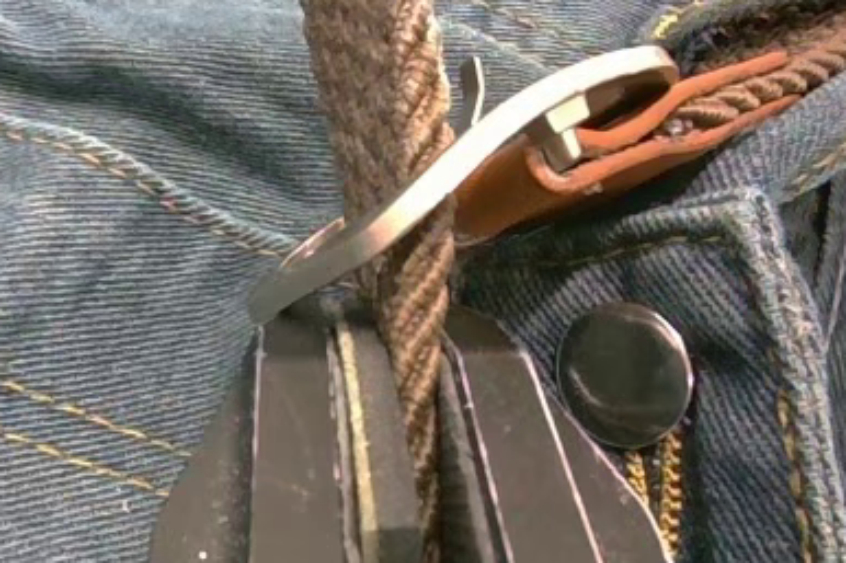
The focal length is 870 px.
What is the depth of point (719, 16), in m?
0.121
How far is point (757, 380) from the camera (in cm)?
8.5
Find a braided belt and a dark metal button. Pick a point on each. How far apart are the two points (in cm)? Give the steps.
Braided belt: pixel (378, 88), depth ≈ 7.4 cm
Dark metal button: pixel (627, 375), depth ≈ 9.0 cm
Gap in the image plane ≈ 3.8 cm
Depth gap = 9.0 - 7.4 = 1.6 cm
Total distance = √(gap in the image plane² + depth gap²) = √(3.8² + 1.6²) = 4.1 cm
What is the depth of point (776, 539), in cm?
8.1
